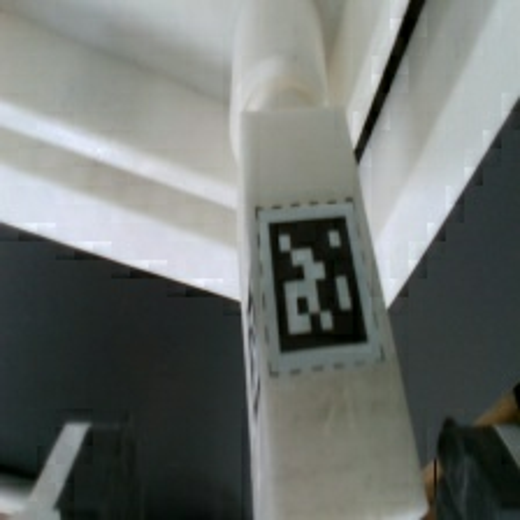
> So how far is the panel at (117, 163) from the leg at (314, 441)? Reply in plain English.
The direct distance between the panel at (117, 163) and the leg at (314, 441) works out to 3.7 in.
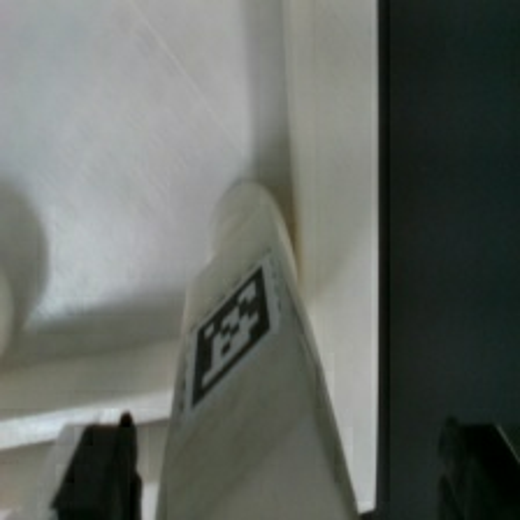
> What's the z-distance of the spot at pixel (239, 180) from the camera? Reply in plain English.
The spot at pixel (239, 180) sits 5.9 in from the camera.
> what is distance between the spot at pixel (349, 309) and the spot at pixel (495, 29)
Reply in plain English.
The 3D distance between the spot at pixel (349, 309) and the spot at pixel (495, 29) comes to 3.5 in.
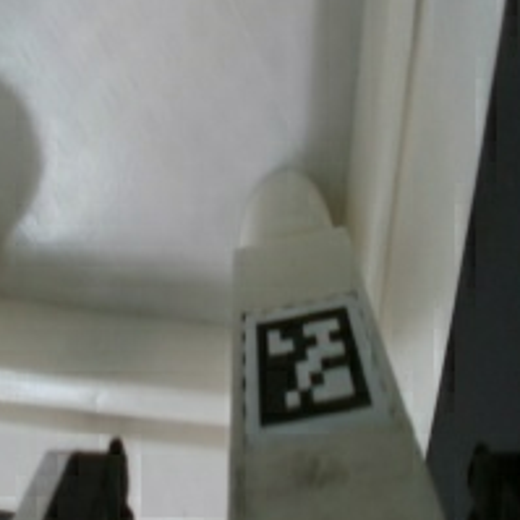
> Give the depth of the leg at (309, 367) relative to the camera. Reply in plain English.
The range from the camera to the leg at (309, 367) is 3.2 in.
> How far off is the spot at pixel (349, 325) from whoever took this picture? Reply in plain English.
The camera is separated from the spot at pixel (349, 325) by 3.4 in.
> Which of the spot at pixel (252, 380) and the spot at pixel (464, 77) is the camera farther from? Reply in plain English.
Seen from the camera, of the spot at pixel (252, 380) and the spot at pixel (464, 77) the further one is the spot at pixel (464, 77).
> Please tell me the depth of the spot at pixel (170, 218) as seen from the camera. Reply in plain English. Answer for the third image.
Relative to the camera, the spot at pixel (170, 218) sits at a depth of 5.5 in.
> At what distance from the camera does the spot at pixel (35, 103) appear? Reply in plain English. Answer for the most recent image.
The estimated depth of the spot at pixel (35, 103) from the camera is 5.2 in.
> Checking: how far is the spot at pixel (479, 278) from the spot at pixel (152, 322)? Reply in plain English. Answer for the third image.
Measured in 3D, the distance from the spot at pixel (479, 278) to the spot at pixel (152, 322) is 4.6 in.
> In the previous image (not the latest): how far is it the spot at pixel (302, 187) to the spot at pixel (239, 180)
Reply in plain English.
Straight-line distance, the spot at pixel (302, 187) to the spot at pixel (239, 180): 1.3 in.
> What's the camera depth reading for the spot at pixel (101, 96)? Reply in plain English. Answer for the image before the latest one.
The picture puts the spot at pixel (101, 96) at a depth of 5.5 in.
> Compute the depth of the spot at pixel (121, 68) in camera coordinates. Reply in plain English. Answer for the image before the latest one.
The range from the camera to the spot at pixel (121, 68) is 5.5 in.
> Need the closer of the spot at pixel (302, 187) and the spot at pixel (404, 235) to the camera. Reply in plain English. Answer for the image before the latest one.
Comparing the spot at pixel (302, 187) and the spot at pixel (404, 235), the smaller distance from the camera belongs to the spot at pixel (302, 187).
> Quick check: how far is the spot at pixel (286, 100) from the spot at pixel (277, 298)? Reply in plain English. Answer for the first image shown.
The estimated distance from the spot at pixel (277, 298) to the spot at pixel (286, 100) is 1.6 in.
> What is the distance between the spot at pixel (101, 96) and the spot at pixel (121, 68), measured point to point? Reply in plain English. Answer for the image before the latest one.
The actual distance between the spot at pixel (101, 96) and the spot at pixel (121, 68) is close to 0.4 in.
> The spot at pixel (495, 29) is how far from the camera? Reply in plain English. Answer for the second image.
The camera's distance to the spot at pixel (495, 29) comes out to 5.8 in.
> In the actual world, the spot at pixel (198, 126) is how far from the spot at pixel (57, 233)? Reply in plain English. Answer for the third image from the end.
Between the spot at pixel (198, 126) and the spot at pixel (57, 233), the distance is 2.4 in.
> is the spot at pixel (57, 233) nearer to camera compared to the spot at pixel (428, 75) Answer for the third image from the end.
no
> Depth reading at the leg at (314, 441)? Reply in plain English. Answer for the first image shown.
The camera sees the leg at (314, 441) at a depth of 2.9 in.
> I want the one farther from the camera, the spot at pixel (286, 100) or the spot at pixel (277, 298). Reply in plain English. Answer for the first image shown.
Of the spot at pixel (286, 100) and the spot at pixel (277, 298), the more remote from the camera is the spot at pixel (286, 100).
